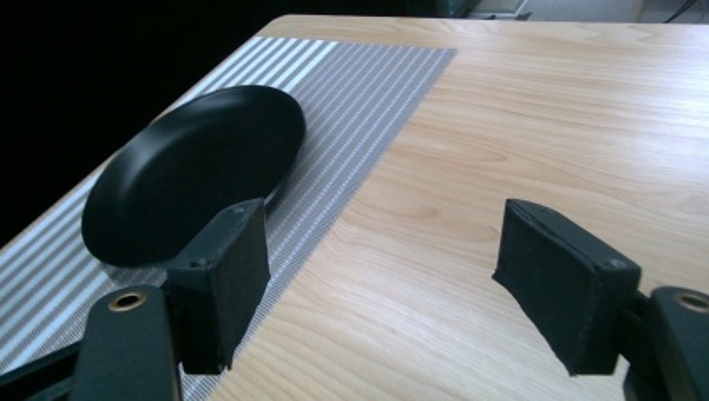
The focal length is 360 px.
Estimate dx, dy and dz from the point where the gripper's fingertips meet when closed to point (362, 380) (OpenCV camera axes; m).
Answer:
(-0.004, 0.090, 0.081)

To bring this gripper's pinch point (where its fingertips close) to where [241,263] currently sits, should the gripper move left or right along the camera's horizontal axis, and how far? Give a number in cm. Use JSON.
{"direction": "left", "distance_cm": 3.3}

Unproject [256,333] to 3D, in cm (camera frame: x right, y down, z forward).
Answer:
(-6.1, 8.4, 22.7)

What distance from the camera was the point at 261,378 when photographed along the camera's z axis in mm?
209

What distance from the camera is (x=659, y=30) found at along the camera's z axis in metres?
0.298

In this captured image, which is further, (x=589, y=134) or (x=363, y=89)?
(x=363, y=89)

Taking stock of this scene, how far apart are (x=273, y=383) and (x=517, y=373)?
0.428ft

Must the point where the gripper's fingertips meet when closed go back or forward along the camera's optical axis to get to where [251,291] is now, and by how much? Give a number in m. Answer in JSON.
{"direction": "back", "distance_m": 0.027}

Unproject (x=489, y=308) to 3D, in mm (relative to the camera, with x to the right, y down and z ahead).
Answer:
(74, 59, 199)

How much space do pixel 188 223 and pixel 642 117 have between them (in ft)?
1.146

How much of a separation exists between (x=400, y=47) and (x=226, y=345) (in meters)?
0.381

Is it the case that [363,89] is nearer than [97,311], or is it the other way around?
[97,311]

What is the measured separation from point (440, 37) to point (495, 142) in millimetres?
170

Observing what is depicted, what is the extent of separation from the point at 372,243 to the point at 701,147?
21.3 cm

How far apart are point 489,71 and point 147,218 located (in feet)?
1.080

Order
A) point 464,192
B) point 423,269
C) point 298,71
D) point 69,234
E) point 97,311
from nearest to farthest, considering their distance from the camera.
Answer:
point 97,311, point 423,269, point 464,192, point 69,234, point 298,71

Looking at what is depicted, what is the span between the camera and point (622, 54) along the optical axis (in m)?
0.293

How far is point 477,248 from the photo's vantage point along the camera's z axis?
223 mm

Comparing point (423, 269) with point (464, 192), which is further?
point (464, 192)

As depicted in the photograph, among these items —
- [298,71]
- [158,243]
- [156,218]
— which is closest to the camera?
[158,243]

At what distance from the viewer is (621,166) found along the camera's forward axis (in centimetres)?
23.1

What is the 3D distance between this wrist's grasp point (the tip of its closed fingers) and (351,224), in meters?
0.148

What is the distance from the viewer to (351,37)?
43.4 cm

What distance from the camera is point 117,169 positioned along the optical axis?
1.149 ft

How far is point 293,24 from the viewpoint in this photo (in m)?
0.501

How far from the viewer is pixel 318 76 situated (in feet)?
1.307

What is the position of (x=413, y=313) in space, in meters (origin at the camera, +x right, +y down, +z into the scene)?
(0.034, 0.065, 0.208)
